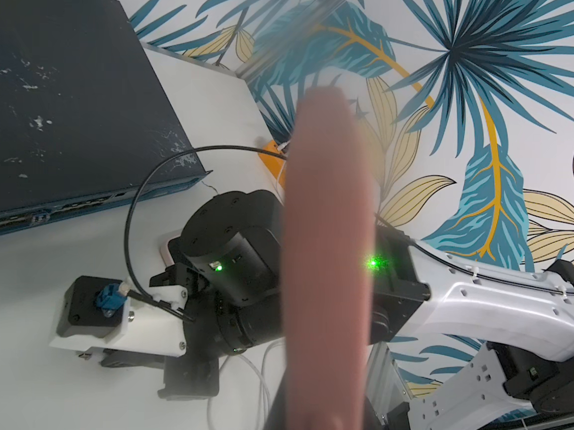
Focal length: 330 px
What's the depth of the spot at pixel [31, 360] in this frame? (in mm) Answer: 303
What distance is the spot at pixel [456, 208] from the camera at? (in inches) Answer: 28.5
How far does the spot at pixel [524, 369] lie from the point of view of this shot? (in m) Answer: 0.376
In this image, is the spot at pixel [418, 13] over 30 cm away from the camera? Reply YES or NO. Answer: YES.
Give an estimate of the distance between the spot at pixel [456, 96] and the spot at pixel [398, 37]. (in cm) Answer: 18.1
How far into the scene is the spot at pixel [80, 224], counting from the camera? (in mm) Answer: 379
